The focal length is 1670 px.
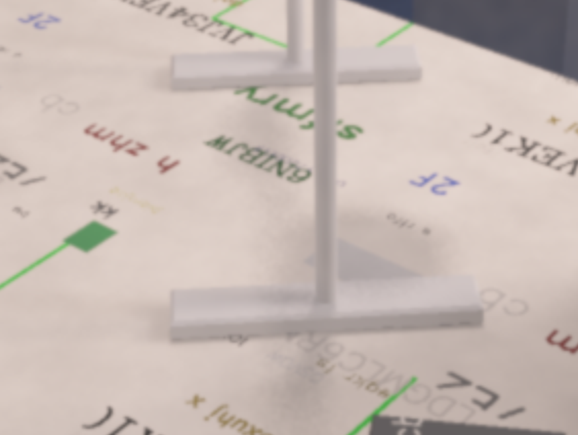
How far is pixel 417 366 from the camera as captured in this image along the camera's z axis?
0.835 meters

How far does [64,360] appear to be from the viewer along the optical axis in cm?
84.4

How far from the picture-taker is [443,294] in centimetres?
86.3

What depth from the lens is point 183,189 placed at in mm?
969

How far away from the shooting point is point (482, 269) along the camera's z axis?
900mm

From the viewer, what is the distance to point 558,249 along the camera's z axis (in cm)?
91.4

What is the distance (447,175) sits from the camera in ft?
3.205

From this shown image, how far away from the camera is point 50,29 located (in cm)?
113.3

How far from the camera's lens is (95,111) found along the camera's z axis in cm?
104.3
